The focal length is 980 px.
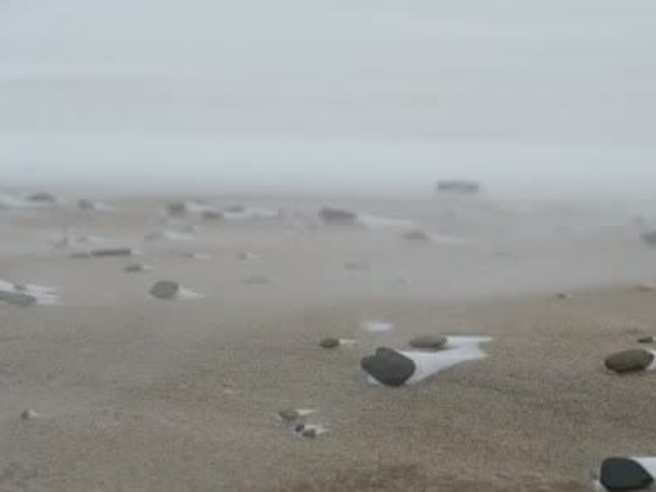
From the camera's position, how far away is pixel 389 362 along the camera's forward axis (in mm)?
2220

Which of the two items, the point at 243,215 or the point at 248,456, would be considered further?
the point at 243,215

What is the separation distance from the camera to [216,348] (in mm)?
2540

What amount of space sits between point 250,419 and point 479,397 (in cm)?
50

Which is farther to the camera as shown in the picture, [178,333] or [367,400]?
[178,333]

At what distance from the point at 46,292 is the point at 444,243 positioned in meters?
2.00

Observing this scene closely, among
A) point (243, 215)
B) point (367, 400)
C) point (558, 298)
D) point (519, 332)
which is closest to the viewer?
point (367, 400)

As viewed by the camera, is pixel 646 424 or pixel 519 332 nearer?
pixel 646 424

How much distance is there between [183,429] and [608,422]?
2.82 ft

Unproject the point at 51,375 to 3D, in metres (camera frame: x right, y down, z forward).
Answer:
(-0.66, 0.31, 2.35)

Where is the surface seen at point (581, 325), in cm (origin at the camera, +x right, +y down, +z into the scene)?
(70, 22, 269)

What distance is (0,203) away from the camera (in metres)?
5.90

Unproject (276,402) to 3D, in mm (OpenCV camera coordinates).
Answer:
(-111, 342, 2151)

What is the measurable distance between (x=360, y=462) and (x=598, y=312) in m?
1.31

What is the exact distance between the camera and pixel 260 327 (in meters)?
2.75

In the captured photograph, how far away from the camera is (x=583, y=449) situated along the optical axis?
1.85 metres

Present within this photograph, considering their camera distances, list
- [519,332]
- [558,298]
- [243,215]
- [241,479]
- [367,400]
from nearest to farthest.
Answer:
[241,479]
[367,400]
[519,332]
[558,298]
[243,215]

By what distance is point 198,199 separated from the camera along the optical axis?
649cm

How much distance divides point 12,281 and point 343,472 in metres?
2.02

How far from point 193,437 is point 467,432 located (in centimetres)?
55

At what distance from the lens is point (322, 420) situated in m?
2.03

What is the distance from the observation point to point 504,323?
2732 mm

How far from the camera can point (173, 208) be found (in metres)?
5.78
